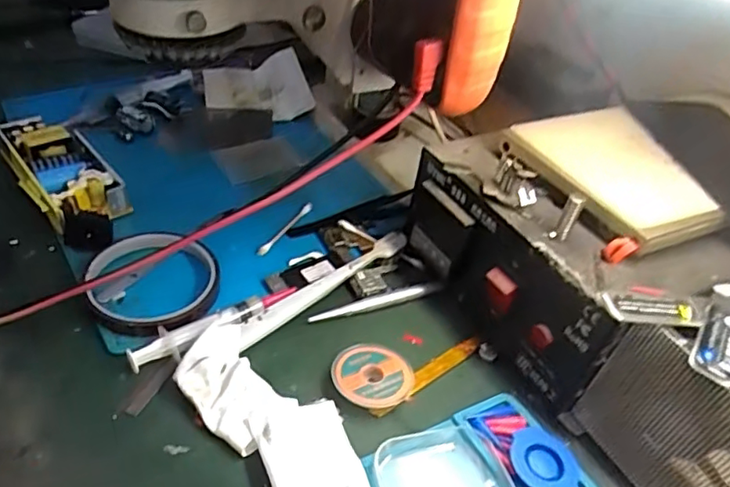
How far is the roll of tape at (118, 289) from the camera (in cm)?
37.4
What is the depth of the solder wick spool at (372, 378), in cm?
33.5
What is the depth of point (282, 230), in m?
0.431
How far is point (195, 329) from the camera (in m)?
0.348
